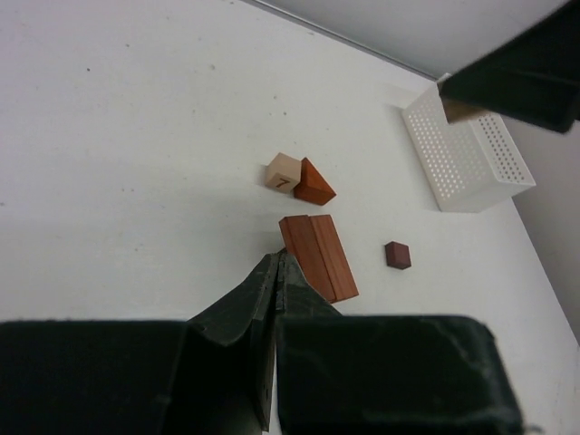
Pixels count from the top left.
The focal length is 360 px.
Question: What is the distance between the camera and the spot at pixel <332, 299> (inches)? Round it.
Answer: It's 13 in away.

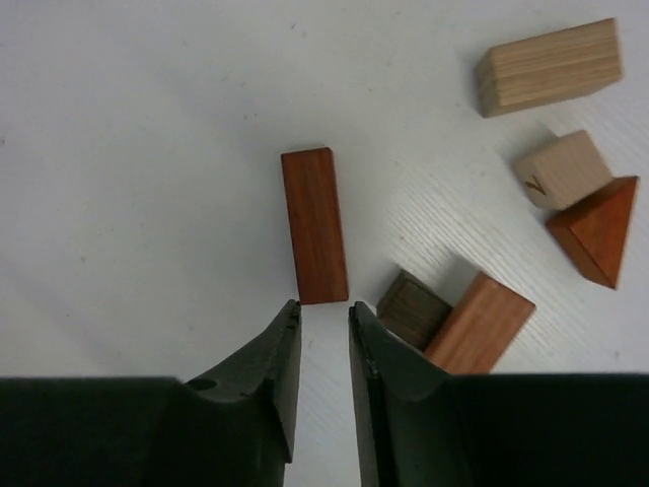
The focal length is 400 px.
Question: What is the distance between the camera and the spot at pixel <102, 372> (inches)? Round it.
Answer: It's 11 in away.

